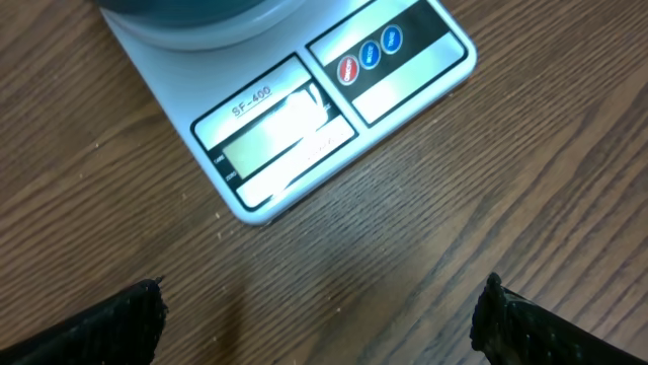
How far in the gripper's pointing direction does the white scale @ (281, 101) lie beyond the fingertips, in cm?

Still 9.8 cm.

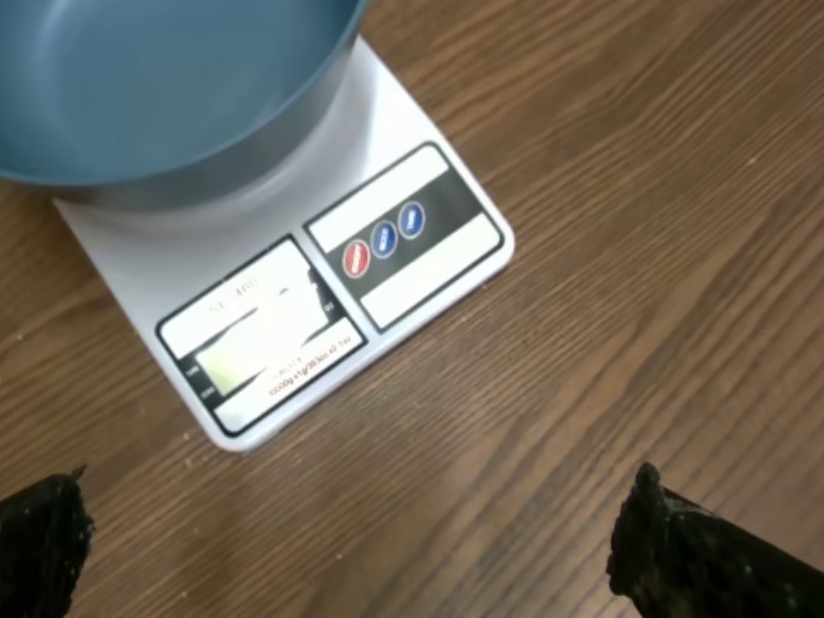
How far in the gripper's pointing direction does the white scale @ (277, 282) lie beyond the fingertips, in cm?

Still 13.9 cm.

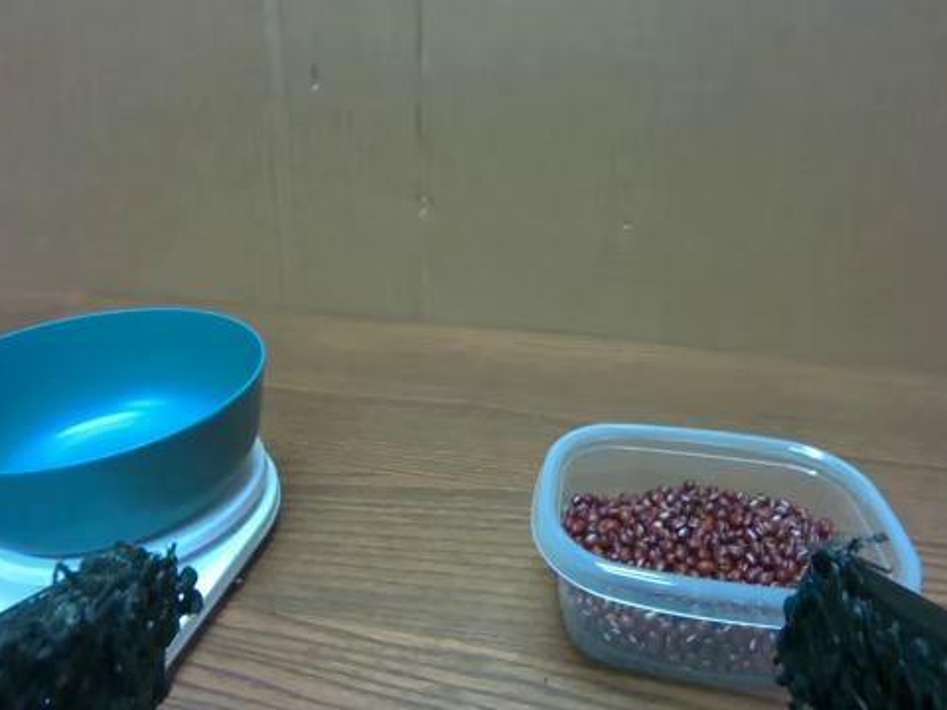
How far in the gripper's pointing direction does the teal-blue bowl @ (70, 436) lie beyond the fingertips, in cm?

Still 24.1 cm.

